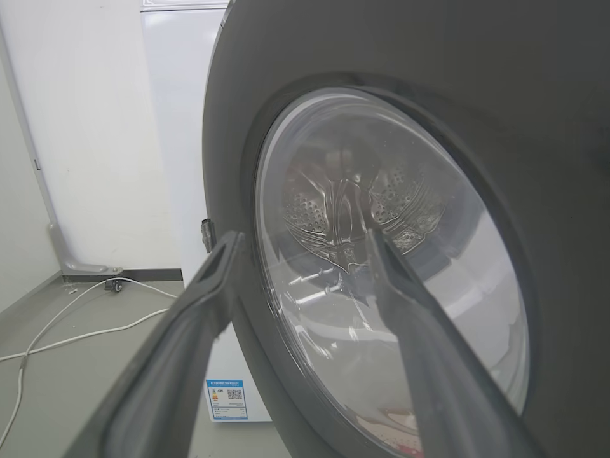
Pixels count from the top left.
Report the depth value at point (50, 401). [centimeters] 72.9 cm.
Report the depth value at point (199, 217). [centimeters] 45.6 cm.
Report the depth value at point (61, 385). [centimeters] 77.2 cm.
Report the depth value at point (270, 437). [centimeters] 63.6 cm.
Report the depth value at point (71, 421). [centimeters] 68.0 cm.
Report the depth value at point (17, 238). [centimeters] 94.9 cm.
